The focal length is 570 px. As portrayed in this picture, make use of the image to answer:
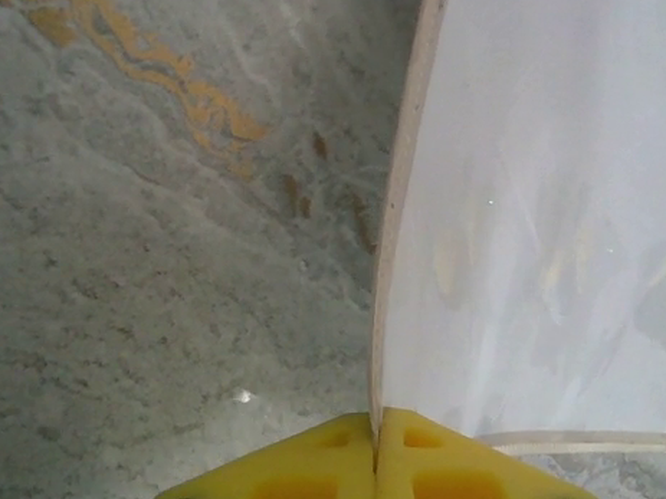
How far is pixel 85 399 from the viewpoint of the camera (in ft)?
0.281

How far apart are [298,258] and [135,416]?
3.6 centimetres

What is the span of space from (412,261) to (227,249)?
0.130ft

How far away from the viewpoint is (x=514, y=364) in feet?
0.468

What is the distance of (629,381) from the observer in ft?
0.595

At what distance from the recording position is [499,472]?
0.069 meters

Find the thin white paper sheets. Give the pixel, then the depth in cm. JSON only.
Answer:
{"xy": [590, 174], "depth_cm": 14.0}

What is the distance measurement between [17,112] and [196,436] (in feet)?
0.188

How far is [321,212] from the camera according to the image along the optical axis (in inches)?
3.91

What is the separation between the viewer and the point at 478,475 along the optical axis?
0.228 feet

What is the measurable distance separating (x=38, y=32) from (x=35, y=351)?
0.138ft

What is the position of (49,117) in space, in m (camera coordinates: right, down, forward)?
(-0.036, -0.017, 0.073)

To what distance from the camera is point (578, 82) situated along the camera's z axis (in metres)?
0.128

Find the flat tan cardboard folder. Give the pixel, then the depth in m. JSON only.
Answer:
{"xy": [407, 217], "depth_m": 0.111}

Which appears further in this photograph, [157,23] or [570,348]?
[570,348]

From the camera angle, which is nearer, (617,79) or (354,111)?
(354,111)

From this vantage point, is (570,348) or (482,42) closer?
(482,42)

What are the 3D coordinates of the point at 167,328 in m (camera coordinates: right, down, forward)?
(-0.026, 0.012, 0.090)

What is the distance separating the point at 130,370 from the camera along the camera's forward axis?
88mm
